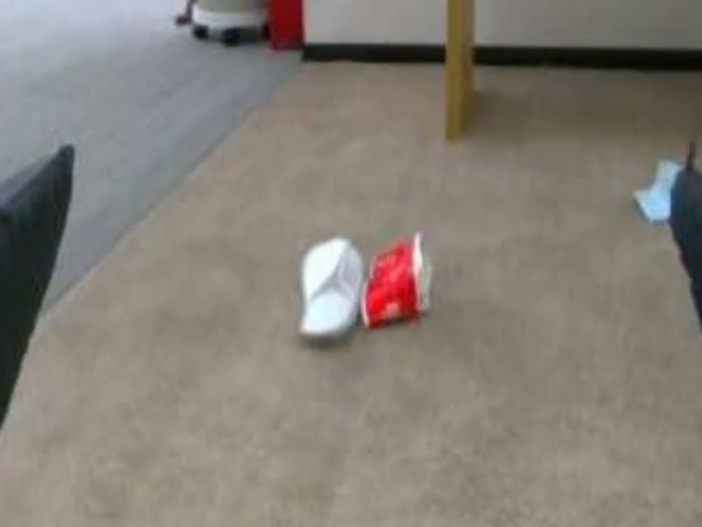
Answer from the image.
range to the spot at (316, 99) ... 2.13 metres
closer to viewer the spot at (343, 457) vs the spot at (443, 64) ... The spot at (343, 457)
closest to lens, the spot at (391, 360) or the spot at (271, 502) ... The spot at (271, 502)
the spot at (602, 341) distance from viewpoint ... 1.11 metres
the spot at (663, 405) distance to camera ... 0.99 metres
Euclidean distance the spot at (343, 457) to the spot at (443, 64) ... 1.58 metres
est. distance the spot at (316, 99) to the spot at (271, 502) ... 1.37 metres
